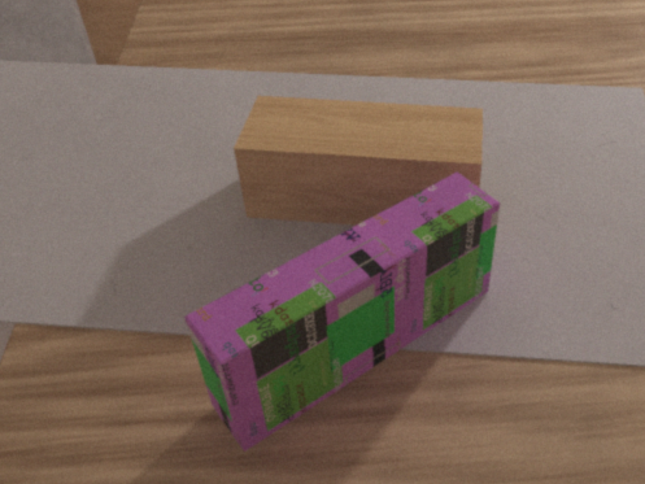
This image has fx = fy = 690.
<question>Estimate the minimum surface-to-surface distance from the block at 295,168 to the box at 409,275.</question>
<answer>2.3 cm</answer>
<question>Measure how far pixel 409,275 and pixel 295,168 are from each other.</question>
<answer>10.8 cm</answer>
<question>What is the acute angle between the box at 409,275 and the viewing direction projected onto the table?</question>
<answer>60°</answer>
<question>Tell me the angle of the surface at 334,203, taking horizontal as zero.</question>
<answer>90°</answer>
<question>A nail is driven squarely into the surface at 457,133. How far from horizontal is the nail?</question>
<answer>90°</answer>
